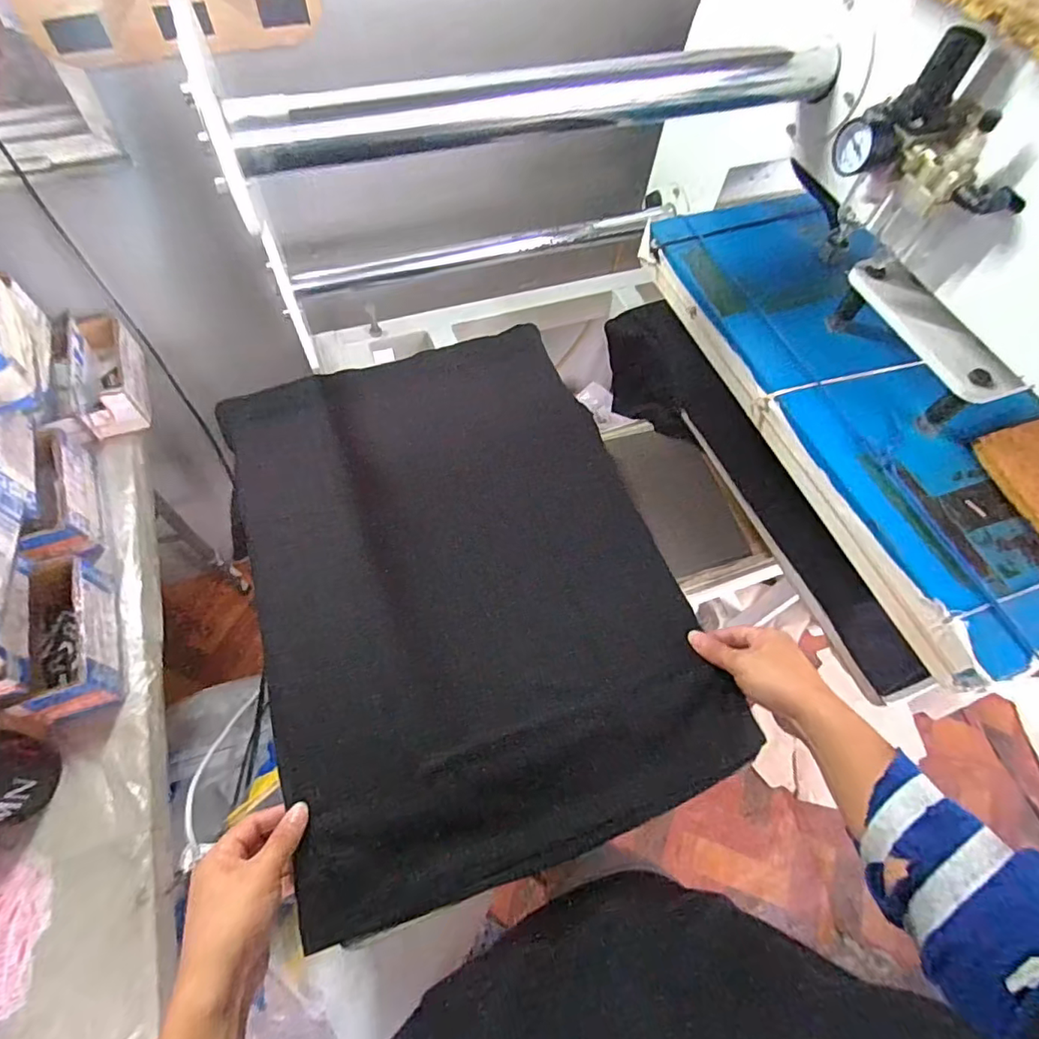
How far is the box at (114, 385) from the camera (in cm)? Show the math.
Opposite edges: (107, 314), (117, 438)
Actual span ≈ 18.0 cm
Span in the image = √((117 − 107)² + (438 − 314)²) = 124 px
Focal length ≈ 550 px
Depth = focal length × actual span ÷ span in the image = 550 × 18.0 ÷ 124 = 79.8 cm
